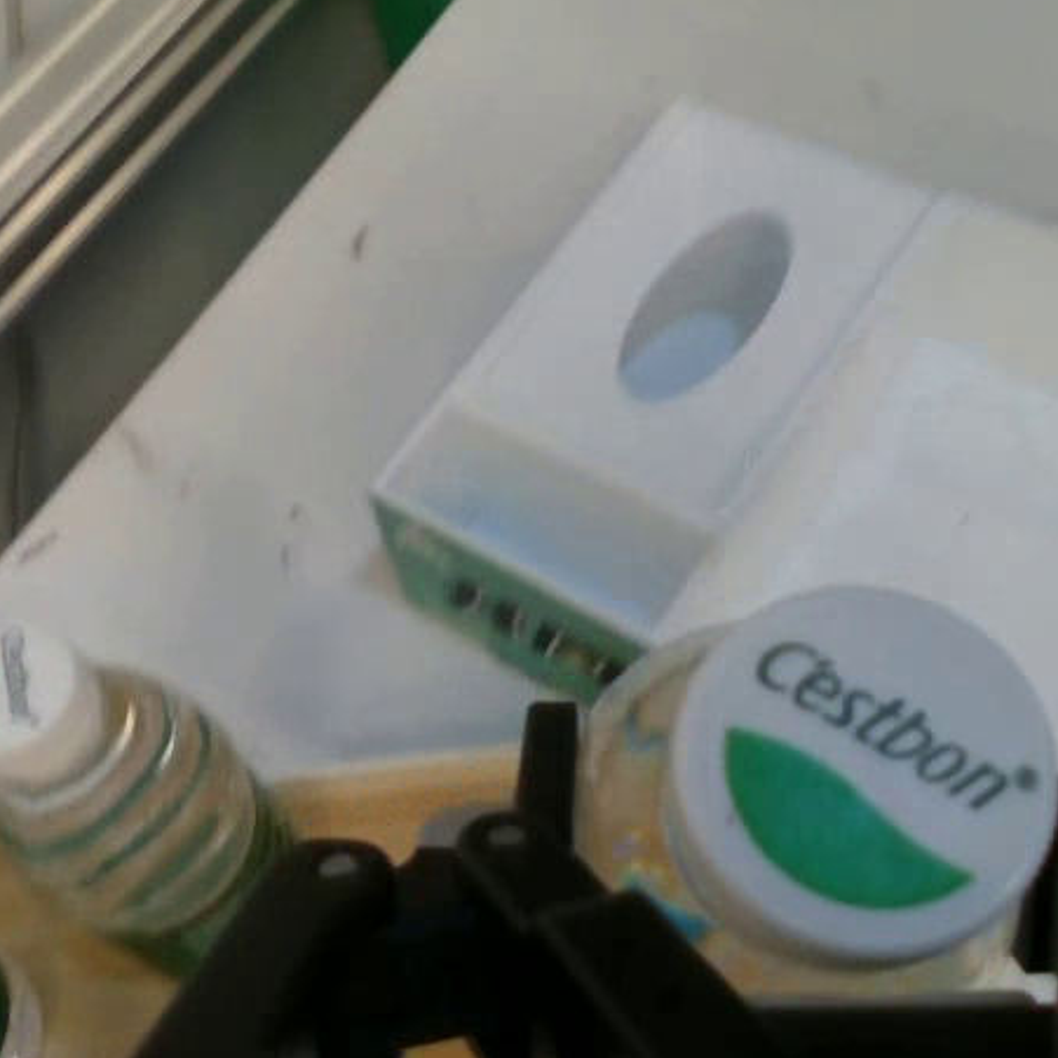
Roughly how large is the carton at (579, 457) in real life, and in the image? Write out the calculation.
Real size ≈ 20.9 cm
Opposite edges: (465, 632), (788, 140)
Apparent size = √((788 - 465)² + (632 - 140)²) = 589 px
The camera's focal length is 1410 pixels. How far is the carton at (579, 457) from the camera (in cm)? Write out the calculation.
Distance = focal length × real size / apparent size = 1410 × 20.9 / 589 = 50.0 cm
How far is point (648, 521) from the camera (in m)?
0.45
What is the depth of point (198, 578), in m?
0.54
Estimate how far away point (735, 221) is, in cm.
49.8
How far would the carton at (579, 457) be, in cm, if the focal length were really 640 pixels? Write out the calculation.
Distance = focal length × real size / apparent size = 640 × 20.9 / 589 = 22.7 cm
